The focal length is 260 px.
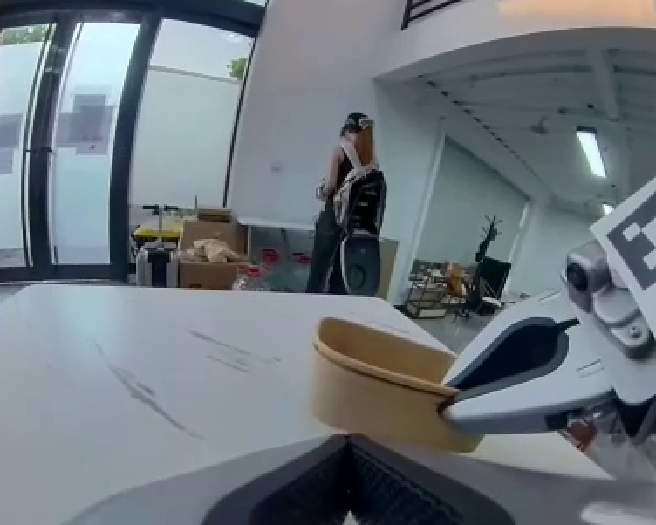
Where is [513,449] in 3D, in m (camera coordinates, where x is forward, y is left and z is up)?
(0.188, -0.189, -0.182)

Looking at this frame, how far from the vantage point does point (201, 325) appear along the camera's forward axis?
0.327 metres

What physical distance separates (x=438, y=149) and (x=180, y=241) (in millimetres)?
3200

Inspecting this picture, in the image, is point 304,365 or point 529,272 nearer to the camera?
point 304,365

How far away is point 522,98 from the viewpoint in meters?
2.329

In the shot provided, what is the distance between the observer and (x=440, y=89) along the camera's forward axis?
2.937 meters

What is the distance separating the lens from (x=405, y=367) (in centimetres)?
26.0

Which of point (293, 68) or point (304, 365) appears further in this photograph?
point (293, 68)

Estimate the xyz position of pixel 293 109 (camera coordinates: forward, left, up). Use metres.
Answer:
(2.399, 0.325, 1.464)

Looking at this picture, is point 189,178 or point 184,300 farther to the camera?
point 189,178

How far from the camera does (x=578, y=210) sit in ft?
13.640

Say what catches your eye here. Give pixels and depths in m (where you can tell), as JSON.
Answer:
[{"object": "standing person", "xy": [349, 199]}, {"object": "container", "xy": [377, 377], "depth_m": 0.157}]

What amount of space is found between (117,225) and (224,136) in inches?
50.34

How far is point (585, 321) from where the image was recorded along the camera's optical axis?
114mm

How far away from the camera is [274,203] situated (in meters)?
2.537

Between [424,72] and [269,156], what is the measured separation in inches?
66.39

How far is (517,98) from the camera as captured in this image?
2.385 metres

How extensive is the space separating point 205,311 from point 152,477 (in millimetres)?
263
